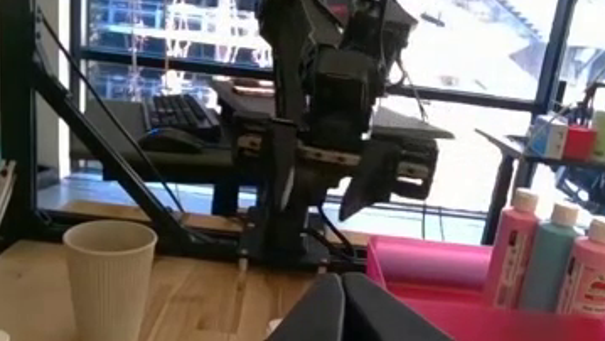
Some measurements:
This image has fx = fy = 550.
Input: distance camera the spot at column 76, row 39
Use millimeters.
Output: 3499 mm
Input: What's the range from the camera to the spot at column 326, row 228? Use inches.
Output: 32.8 in
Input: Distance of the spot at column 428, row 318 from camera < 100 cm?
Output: yes
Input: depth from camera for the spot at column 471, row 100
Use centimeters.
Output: 360.4 cm
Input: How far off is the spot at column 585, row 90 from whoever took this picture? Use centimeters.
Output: 346.6 cm
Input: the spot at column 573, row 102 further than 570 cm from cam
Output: no
